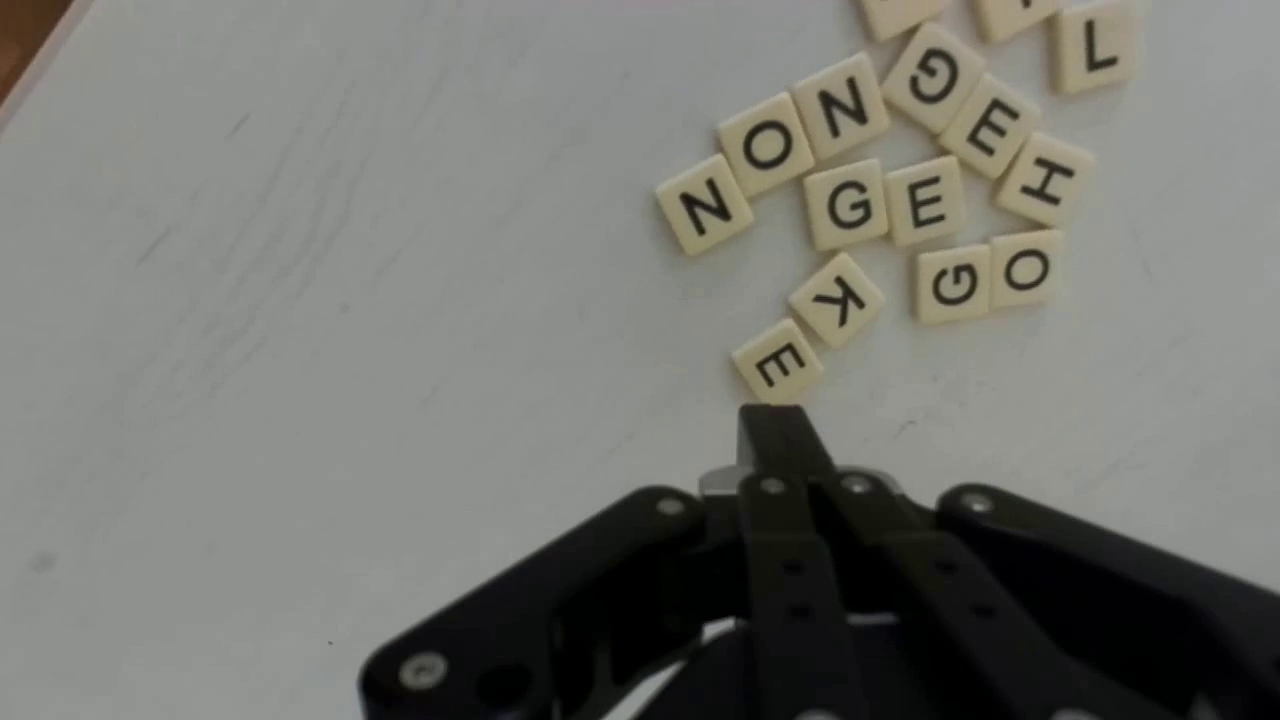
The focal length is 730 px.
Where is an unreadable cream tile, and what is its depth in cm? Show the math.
Position in the image: (704, 206)
Opposite edges: (686, 171), (722, 240)
Apparent span = sqrt((722 - 686)^2 + (240 - 171)^2) = 78 px
Actual span ≈ 1.9 cm
Distance from the camera = focal length * actual span / apparent span = 730 * 1.9 / 78 = 17.8 cm
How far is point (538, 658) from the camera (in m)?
0.090
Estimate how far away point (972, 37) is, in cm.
17.3
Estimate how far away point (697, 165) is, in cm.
17.8
